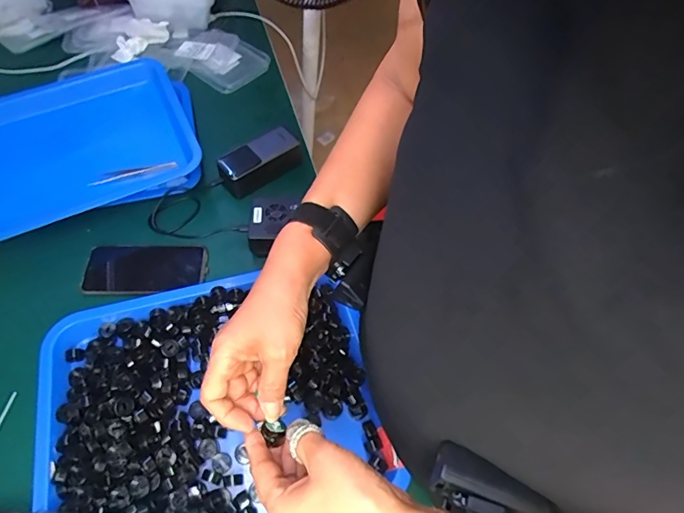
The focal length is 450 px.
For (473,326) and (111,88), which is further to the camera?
(111,88)

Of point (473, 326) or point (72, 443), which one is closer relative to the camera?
point (473, 326)

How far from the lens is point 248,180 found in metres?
0.676

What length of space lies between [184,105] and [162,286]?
341 millimetres

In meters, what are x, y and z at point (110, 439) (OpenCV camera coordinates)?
(-0.245, 0.195, 0.459)

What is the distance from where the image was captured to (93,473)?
17.87 inches

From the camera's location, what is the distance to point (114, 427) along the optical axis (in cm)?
46.5

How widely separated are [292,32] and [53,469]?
3.022ft

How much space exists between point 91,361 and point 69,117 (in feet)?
1.302

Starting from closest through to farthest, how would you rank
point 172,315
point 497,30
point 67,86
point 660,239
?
point 660,239
point 497,30
point 172,315
point 67,86

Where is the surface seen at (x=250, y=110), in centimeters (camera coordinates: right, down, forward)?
(-16.6, -26.1, 79.9)

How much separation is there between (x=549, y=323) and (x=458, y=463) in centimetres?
14.7

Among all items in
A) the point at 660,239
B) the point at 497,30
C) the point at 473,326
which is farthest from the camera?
the point at 473,326

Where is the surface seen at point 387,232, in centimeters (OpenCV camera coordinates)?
(3.5, -1.9, 35.8)

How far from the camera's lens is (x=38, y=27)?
0.776 metres

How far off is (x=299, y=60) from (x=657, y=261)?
3.309 ft

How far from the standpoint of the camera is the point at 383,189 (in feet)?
1.337

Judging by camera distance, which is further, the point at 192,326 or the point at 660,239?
the point at 192,326

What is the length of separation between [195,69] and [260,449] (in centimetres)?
71.1

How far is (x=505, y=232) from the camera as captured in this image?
0.209 metres

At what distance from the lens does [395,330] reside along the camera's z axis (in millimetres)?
333

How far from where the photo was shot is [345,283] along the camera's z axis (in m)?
0.397

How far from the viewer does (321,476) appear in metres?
0.287
